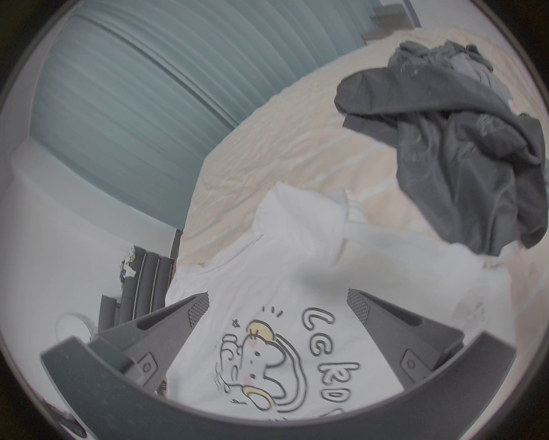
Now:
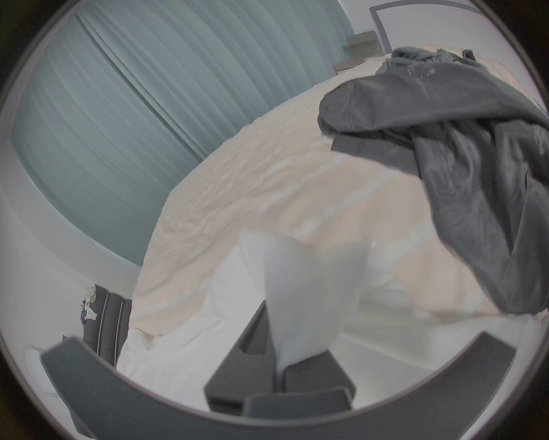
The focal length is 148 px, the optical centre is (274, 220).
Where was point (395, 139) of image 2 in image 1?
[387, 121]
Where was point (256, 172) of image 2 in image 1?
[286, 141]
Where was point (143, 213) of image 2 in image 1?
[177, 179]
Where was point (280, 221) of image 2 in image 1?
[302, 175]
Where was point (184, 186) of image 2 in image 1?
[219, 153]
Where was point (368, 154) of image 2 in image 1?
[366, 131]
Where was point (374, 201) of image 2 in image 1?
[362, 163]
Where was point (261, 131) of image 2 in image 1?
[289, 104]
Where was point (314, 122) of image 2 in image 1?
[333, 102]
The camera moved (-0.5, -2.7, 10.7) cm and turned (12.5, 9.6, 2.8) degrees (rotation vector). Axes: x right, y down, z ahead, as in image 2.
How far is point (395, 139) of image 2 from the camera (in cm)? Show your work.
Same point in image 1: (387, 121)
Lens distortion: too large to triangulate
Depth ≈ 14.1 cm
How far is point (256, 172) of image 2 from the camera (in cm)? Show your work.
Same point in image 1: (286, 141)
Lens distortion: too large to triangulate
Depth ≈ 30.6 cm
